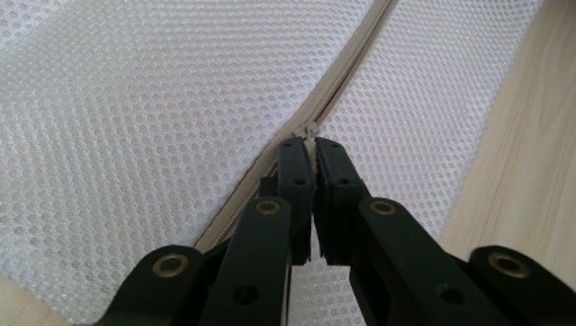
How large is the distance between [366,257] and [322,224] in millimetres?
16

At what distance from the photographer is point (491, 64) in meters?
0.163

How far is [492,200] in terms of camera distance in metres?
0.149

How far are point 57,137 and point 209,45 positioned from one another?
0.211 feet

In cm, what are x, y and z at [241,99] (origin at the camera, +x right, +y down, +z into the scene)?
(-1.8, -2.5, 11.5)

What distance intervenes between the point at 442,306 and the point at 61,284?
0.103 m

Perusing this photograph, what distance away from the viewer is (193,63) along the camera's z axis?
0.117m

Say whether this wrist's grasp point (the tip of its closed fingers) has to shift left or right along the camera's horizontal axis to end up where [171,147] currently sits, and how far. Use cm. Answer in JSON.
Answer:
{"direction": "left", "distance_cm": 5.1}

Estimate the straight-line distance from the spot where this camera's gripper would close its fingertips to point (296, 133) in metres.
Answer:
0.020

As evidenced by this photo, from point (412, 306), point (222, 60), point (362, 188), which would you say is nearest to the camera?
point (412, 306)

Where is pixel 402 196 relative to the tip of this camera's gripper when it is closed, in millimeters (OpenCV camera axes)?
(38, 6, 10)

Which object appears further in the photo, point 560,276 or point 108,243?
point 560,276

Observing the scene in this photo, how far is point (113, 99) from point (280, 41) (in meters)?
0.071

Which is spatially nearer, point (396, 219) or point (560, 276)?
point (396, 219)

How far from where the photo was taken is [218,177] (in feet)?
0.346

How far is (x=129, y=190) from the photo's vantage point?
9.9 cm

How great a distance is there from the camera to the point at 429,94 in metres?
0.143

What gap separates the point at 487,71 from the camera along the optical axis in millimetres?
161

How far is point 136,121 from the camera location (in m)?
0.104

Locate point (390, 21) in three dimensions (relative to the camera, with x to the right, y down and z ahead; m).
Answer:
(0.052, -0.073, 0.150)

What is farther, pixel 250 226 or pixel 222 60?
pixel 222 60

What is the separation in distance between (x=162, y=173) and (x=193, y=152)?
1.3 centimetres

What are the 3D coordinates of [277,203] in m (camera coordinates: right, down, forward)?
(-0.003, 0.010, 0.072)

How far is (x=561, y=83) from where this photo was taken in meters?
0.181

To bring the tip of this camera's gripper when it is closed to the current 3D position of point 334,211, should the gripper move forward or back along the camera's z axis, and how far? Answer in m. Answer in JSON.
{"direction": "back", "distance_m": 0.037}

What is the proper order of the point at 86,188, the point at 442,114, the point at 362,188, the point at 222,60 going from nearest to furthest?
the point at 362,188, the point at 86,188, the point at 222,60, the point at 442,114
